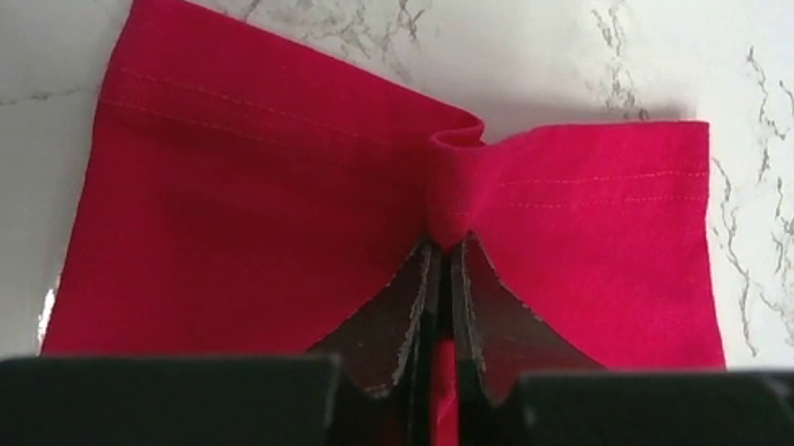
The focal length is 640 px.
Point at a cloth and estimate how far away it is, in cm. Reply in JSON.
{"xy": [253, 160], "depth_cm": 13.3}
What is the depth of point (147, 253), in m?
0.128
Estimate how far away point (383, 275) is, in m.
0.148
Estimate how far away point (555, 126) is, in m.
0.159
